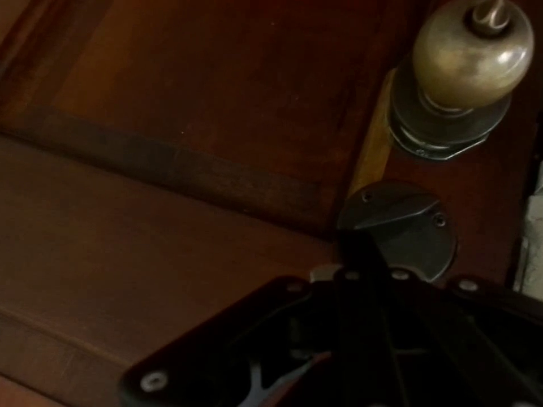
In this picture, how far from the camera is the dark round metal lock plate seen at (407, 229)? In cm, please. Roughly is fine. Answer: 22
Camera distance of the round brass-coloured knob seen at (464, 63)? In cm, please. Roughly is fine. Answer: 18
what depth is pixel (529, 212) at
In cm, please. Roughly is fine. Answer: 23
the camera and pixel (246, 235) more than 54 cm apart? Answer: nope
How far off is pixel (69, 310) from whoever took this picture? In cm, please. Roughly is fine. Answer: 24
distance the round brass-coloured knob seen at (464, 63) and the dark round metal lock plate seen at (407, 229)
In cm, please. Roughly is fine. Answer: 8
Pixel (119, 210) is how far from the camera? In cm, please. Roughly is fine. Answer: 26
